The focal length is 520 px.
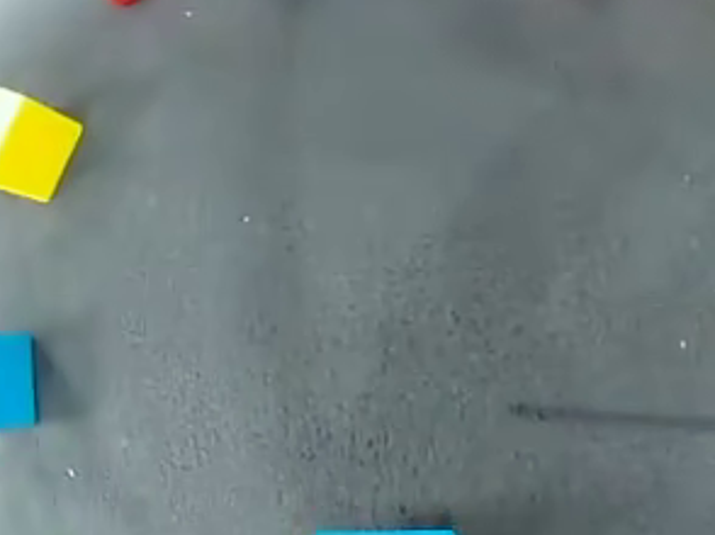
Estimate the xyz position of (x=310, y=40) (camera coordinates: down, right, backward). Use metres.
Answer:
(-0.066, -0.014, -0.137)

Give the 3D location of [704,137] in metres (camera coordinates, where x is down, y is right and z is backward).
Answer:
(-0.036, 0.081, -0.101)

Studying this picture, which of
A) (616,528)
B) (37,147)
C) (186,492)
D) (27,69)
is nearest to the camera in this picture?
(616,528)

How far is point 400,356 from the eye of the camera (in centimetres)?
11.1

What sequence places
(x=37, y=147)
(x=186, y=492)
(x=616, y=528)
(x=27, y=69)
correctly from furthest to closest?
1. (x=27, y=69)
2. (x=37, y=147)
3. (x=186, y=492)
4. (x=616, y=528)

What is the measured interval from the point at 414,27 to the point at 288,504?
12.6 centimetres

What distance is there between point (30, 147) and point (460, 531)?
171mm

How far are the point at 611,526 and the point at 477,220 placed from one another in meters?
0.074

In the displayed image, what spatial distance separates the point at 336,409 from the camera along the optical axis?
0.113 meters

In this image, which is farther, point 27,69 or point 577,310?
point 27,69

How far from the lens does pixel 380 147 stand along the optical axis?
0.123m

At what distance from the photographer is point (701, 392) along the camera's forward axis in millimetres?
90

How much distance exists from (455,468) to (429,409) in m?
0.014

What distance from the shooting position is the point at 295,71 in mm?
136

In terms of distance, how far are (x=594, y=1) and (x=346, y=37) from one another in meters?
0.068

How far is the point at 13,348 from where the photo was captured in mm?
139

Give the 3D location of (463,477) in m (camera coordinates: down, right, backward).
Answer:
(0.044, 0.022, -0.101)

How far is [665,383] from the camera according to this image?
9.3 cm

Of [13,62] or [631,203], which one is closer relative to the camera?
[631,203]

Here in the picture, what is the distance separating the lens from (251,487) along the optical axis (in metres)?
0.115

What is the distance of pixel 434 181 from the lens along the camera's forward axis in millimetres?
117

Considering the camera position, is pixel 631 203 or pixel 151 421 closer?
pixel 631 203

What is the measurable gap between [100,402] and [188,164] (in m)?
0.073
